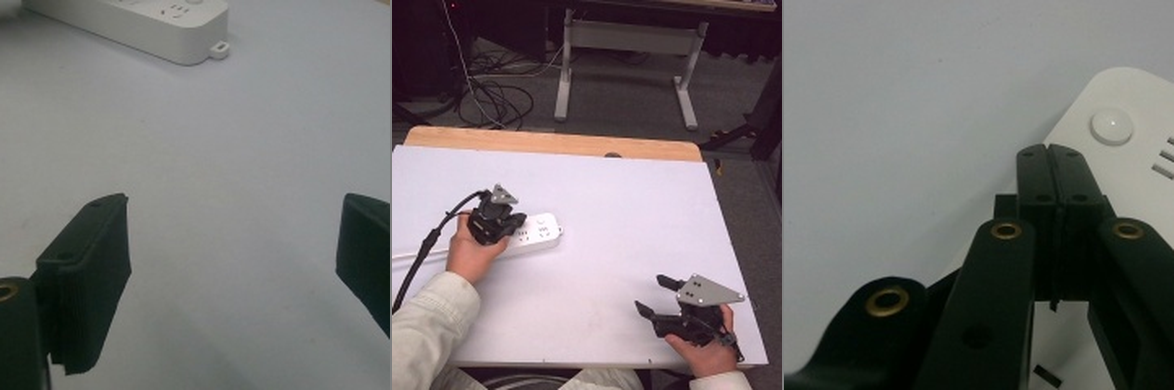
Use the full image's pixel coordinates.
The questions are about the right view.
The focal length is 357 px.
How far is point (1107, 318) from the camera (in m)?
0.073
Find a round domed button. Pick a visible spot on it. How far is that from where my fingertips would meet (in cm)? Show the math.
Where the fingertips would meet: pixel (1037, 177), depth ~ 10.8 cm
Round domed button: pixel (1112, 125), depth ~ 12.2 cm
Ahead = object depth - fingertip depth = 12.2 - 10.8 = 1.4 cm
Right of the fingertips ~ 2.7 cm
Down from the fingertips ~ -1.9 cm
Straight-line distance = sqrt(ahead**2 + right**2 + down**2) = sqrt(1.4**2 + 2.7**2 + (-1.9)**2) = 3.6 cm
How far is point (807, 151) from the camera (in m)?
0.155
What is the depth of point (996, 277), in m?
0.062
